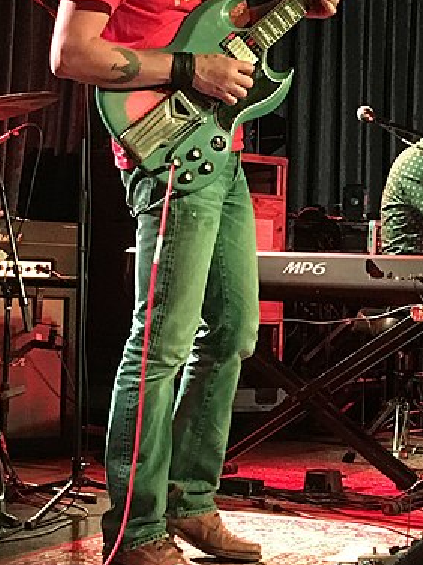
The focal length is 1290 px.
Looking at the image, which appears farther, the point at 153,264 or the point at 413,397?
the point at 413,397

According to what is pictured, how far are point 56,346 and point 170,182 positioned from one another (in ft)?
8.29

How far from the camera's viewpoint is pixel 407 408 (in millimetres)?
5903

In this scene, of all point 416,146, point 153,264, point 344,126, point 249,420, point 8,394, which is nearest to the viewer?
point 153,264

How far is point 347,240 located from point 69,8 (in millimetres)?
4583

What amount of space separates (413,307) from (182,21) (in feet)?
5.74

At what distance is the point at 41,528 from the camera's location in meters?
3.68

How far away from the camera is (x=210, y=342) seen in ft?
10.1

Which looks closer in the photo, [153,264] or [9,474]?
[153,264]

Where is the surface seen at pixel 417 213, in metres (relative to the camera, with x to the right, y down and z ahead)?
(0.85, -0.28, 5.28)

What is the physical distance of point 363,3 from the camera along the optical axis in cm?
855

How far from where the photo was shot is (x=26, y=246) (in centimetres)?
550

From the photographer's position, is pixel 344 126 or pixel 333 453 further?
pixel 344 126

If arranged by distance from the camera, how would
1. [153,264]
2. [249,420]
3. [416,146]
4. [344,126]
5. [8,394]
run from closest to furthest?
[153,264], [8,394], [416,146], [249,420], [344,126]

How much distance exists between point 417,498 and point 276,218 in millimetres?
2872

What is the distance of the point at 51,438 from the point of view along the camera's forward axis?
558 cm

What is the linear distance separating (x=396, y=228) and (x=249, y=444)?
1.29 meters

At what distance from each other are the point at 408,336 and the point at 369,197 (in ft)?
13.7

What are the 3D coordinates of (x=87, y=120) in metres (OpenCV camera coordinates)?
(-0.40, -0.52, 4.15)

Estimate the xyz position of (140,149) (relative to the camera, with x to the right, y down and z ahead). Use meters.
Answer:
(-0.16, -0.29, 2.82)

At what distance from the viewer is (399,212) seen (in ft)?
17.4

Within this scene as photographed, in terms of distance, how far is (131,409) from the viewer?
2.89m

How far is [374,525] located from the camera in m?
3.79
